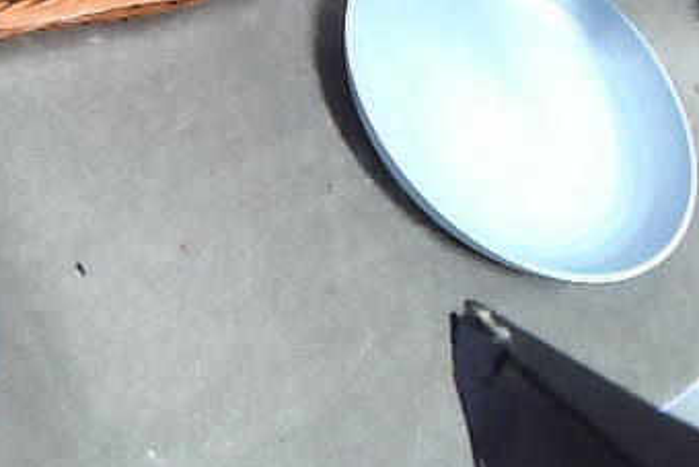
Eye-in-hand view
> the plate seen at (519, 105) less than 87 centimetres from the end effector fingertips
yes
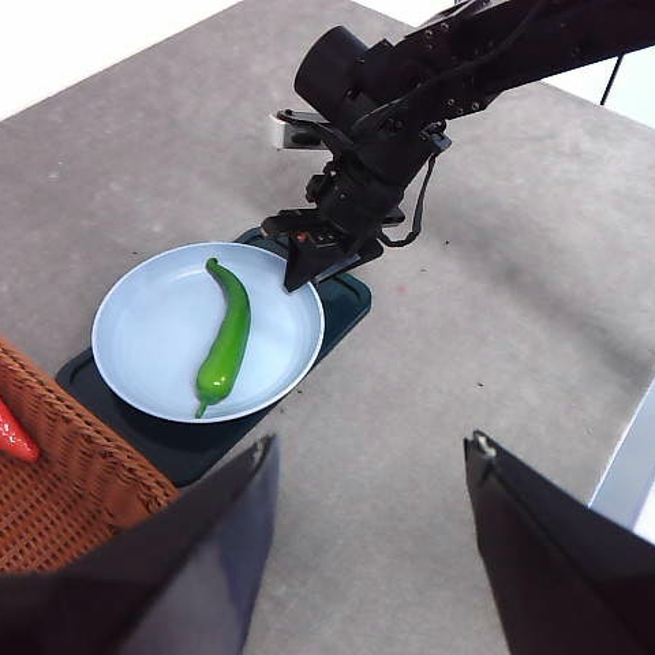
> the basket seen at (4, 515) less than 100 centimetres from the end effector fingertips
yes
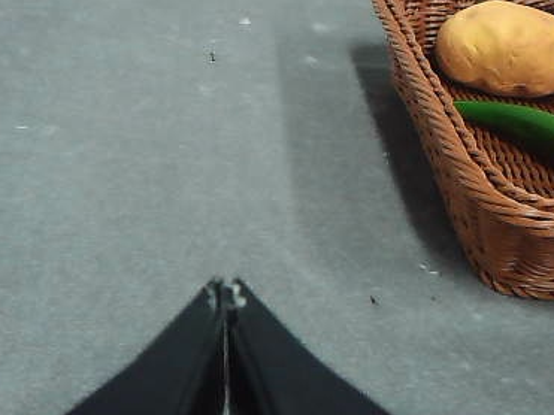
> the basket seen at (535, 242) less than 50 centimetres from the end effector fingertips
yes
